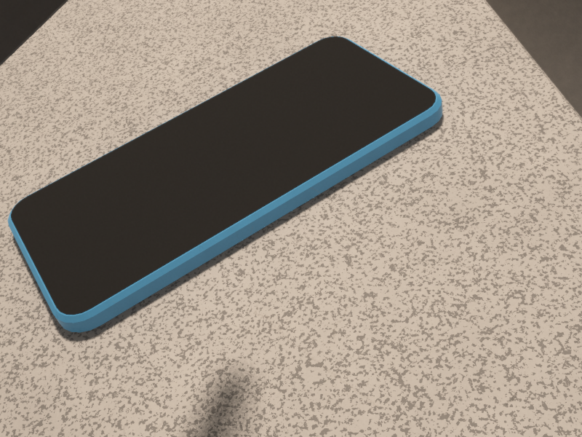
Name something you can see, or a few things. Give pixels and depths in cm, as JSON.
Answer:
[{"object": "phone", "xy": [214, 177], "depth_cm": 26.4}]

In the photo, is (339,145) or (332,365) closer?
(332,365)

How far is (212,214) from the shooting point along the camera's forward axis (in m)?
0.250

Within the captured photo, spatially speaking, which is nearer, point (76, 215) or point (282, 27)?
point (76, 215)

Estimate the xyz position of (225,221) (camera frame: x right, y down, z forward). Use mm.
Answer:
(-22, 1, 246)

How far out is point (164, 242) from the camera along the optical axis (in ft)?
0.806

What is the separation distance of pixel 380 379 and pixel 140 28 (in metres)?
0.246

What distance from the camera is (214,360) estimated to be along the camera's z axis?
0.217 m

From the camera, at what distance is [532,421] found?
0.183 meters

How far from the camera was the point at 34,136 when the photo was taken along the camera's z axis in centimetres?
32.5

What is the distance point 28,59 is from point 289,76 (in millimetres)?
157

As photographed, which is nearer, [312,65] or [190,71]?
[312,65]

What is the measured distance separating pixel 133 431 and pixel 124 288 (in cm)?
4.8

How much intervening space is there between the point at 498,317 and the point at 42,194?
0.173m

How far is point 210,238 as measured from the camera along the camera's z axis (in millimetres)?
242

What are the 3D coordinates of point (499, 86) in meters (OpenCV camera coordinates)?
(0.079, -0.050, 0.280)

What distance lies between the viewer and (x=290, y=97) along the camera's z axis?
0.950ft

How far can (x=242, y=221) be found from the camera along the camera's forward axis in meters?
0.245
